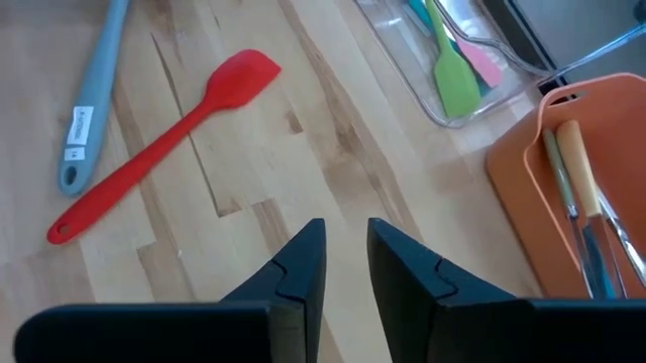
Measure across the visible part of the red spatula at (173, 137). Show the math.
True size: about 20.6 cm
Endpoints: (57, 244), (265, 55)
Size in the image = sqrt((265 - 57)^2 + (244 - 55)^2) = 281 px
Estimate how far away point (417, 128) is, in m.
0.303
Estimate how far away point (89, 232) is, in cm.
21.6
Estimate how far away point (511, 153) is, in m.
0.266
